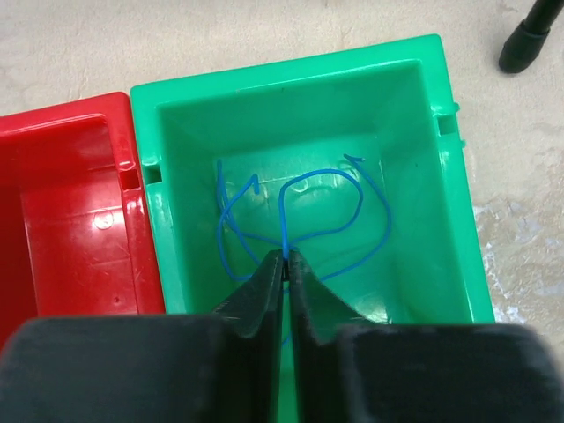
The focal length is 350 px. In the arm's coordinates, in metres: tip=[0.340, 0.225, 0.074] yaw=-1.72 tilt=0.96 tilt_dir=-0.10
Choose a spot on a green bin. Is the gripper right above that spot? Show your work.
Green bin: pixel (280, 121)
Spot straight below the gripper: (293, 255)
Error right in the image ≈ -0.004 m
Error up in the image ≈ 0.065 m
Image right, in the arm's axes = (cos(yaw), sin(yaw)) = (cos(-1.72), sin(-1.72)) = (-0.149, -0.989)
Image up, in the arm's axes = (-sin(yaw), cos(yaw)) = (0.989, -0.149)
Move = error right × image right + error up × image up = -0.004 × (-0.149, -0.989) + 0.065 × (0.989, -0.149) = (0.065, -0.006) m
Goal = tip + move = (0.340, 0.225) + (0.065, -0.006) = (0.405, 0.219) m
Length of the move = √(0.065² + (-0.006)²) = 0.065 m
Lined up (within 0.02 m)? 0.065 ≥ 0.02, so no
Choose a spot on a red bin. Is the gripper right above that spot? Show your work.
Red bin: pixel (77, 250)
Spot straight below the gripper: (293, 255)
Error right in the image ≈ -0.132 m
Error up in the image ≈ 0.001 m
Image right, in the arm's axes = (cos(yaw), sin(yaw)) = (cos(-1.72), sin(-1.72)) = (-0.149, -0.989)
Image up, in the arm's axes = (-sin(yaw), cos(yaw)) = (0.989, -0.149)
Move = error right × image right + error up × image up = -0.132 × (-0.149, -0.989) + 0.001 × (0.989, -0.149) = (0.021, 0.130) m
Goal = tip + move = (0.340, 0.225) + (0.021, 0.130) = (0.361, 0.355) m
Length of the move = √(0.021² + 0.130²) = 0.132 m
Lined up (within 0.02 m)? 0.132 ≥ 0.02, so no
